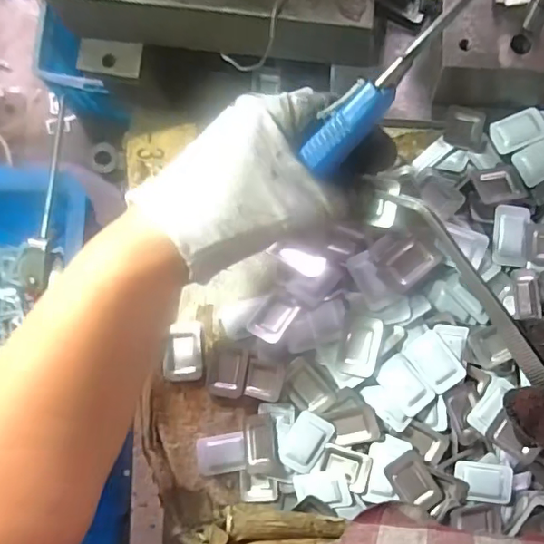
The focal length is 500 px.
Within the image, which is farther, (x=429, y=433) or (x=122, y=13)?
(x=122, y=13)

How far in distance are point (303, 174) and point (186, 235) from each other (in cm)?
6.6

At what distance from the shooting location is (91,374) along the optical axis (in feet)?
0.862

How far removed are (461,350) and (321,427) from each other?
11.0 cm

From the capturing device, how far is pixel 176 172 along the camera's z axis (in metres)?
0.265

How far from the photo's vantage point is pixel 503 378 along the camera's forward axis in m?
0.320

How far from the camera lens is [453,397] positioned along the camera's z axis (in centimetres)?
32.1

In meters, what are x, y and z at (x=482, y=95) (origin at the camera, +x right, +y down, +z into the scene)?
(0.152, -0.122, 0.360)

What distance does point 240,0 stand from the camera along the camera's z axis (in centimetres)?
36.0

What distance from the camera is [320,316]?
35.2cm

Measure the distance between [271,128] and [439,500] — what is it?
9.74 inches

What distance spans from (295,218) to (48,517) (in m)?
0.201

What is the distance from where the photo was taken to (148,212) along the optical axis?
0.257 metres

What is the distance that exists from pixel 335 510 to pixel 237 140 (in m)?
0.237

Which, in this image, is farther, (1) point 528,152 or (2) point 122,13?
(2) point 122,13

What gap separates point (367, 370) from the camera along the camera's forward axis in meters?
0.327

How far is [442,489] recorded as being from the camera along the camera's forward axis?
12.03 inches

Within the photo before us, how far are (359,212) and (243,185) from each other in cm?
7.5

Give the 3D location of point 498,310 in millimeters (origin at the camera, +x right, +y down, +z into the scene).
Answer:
(125, 21, 260)

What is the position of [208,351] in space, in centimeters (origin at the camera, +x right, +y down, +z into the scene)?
(-4.1, 5.9, 37.1)
